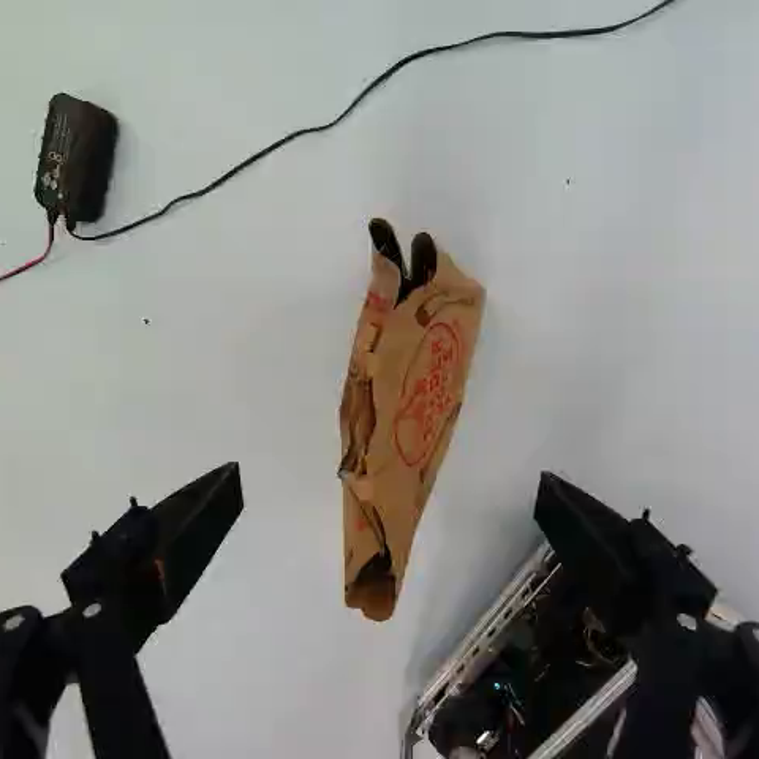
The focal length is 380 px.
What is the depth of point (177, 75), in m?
0.60
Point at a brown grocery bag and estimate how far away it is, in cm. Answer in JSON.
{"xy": [416, 332], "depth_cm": 39.1}
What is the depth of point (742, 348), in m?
0.59
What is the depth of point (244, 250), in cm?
64.7
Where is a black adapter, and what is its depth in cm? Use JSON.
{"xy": [79, 133], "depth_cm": 57.6}
